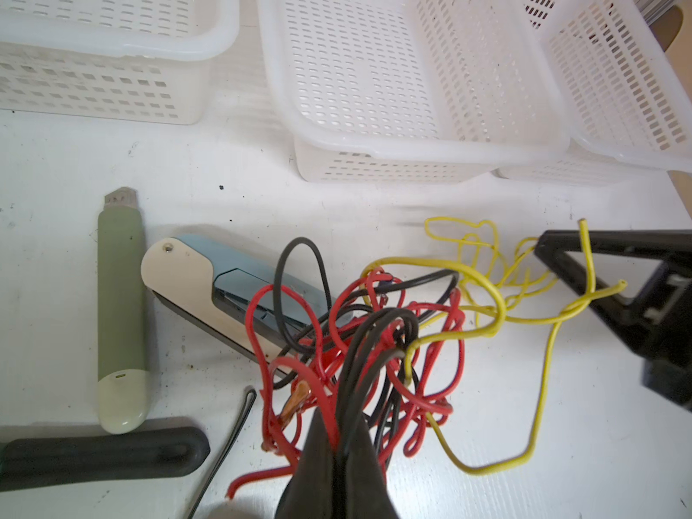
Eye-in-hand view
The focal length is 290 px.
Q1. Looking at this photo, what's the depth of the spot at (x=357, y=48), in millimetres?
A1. 361mm

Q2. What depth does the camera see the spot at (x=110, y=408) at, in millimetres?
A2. 175mm

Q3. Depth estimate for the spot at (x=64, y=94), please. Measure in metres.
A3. 0.207m

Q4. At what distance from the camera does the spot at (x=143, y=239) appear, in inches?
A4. 8.7in

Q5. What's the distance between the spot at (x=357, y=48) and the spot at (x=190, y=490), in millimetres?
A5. 440mm

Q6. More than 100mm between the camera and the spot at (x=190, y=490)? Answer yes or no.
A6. yes

